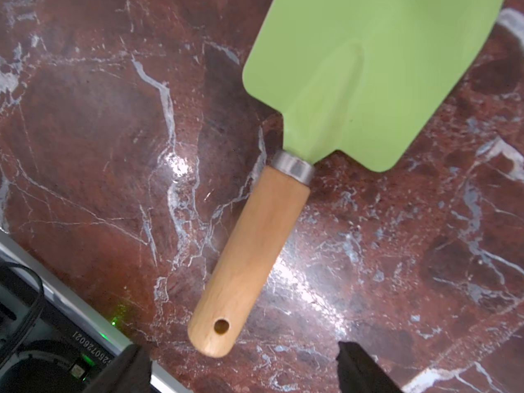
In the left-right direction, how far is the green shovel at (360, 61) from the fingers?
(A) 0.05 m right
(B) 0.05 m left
A
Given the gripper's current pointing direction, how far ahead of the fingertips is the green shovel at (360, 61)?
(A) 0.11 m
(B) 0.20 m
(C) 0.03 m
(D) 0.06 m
D
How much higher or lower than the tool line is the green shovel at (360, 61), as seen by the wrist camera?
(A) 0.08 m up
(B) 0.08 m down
A
